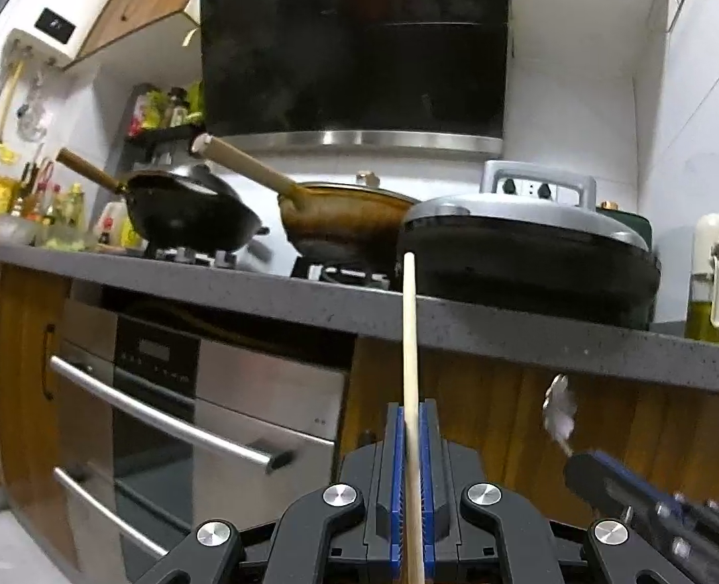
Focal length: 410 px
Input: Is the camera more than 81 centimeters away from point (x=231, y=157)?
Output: No.
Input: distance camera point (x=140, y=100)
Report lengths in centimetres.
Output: 120.3 centimeters.
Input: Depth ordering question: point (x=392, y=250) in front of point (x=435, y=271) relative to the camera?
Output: No.
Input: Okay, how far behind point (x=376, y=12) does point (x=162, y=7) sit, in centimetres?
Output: 13.3 centimeters.
